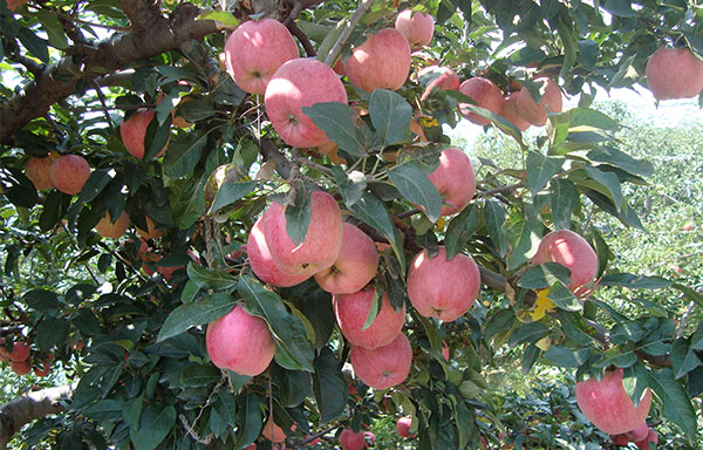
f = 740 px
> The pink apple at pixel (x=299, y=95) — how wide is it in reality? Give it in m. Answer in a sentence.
The pink apple at pixel (x=299, y=95) is roughly 0.082 m across.
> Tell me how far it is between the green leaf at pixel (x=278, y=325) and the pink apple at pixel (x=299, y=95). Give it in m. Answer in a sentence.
Measured in 3D, the distance from the green leaf at pixel (x=278, y=325) to the pink apple at pixel (x=299, y=95) is 0.209 m.
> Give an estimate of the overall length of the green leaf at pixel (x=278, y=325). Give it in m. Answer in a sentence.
Judging from the image, the green leaf at pixel (x=278, y=325) is about 0.106 m long.
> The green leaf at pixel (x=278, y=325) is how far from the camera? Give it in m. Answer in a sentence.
The green leaf at pixel (x=278, y=325) sits 0.672 m from the camera.
